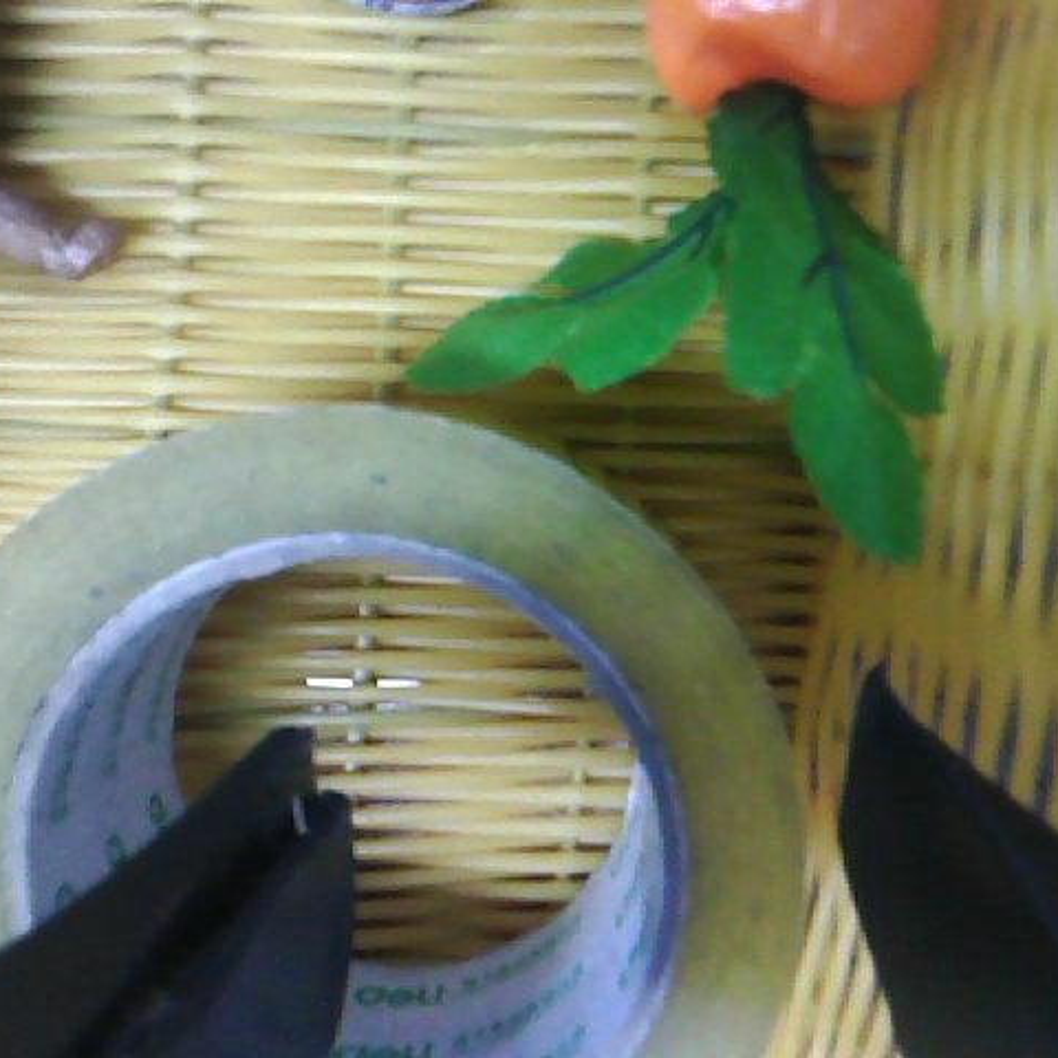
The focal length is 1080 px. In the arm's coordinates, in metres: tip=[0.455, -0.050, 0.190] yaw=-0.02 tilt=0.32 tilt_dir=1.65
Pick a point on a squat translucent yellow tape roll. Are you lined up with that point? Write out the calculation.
Squat translucent yellow tape roll: at (29, 772)
Going straight down, the gripper lands at: (604, 678)
Error right in the picture ≈ -0.068 m
Error up in the picture ≈ 0.001 m
Picture right, in the arm's axes = (cos(yaw), sin(yaw)) = (cos(-0.02), sin(-0.02)) = (1.000, -0.020)
Picture up, in the arm's axes = (-sin(yaw), cos(yaw)) = (0.020, 1.000)
Move = error right × picture right + error up × picture up = -0.068 × (1.000, -0.020) + 0.001 × (0.020, 1.000) = (-0.068, 0.002) m
Target = tip + move = (0.455, -0.050) + (-0.068, 0.002) = (0.387, -0.048) m
Distance to move = √((-0.068)² + 0.002²) = 0.068 m
Lined up (within 0.02 m)? 0.068 ≥ 0.02, so no
